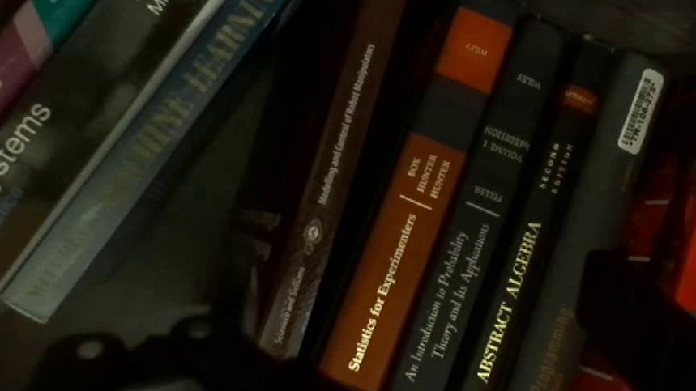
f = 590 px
> Depth to the grey book at (600, 180), please. Measure in centimetres. Round it. Digits only.
30
> In terms of distance from the camera, by what margin does the spot at (243, 178) exceed the spot at (423, 47)? Measure in centimetres. Round it. Digits only.
11
> Let me know the depth of the black Abstract Algebra at (521, 230). Measure in centimetres. Round it. Digits only.
30
> Estimate the distance between the camera and the spot at (95, 128). Measure in centimetres. Round it. Digits only.
23
> So how far away from us is the spot at (450, 236) in this picture? Measure in centimetres. Round it. Digits only.
29
